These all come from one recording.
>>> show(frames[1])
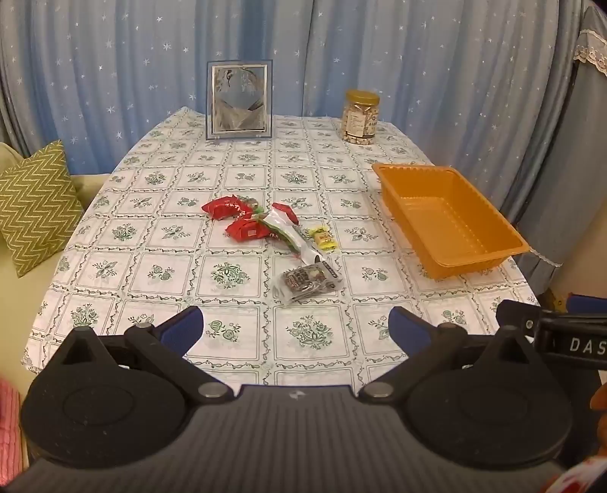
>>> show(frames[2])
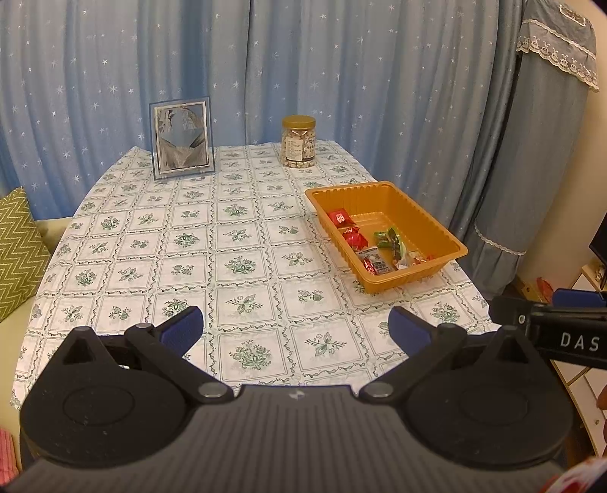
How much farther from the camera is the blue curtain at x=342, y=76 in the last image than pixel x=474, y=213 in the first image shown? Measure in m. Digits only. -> 0.441
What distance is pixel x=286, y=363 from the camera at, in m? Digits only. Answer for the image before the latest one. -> 0.292
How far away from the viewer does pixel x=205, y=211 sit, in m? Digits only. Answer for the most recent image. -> 0.607
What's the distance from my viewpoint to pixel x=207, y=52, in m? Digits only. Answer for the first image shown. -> 0.777
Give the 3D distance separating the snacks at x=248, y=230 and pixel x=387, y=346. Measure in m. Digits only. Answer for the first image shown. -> 0.255
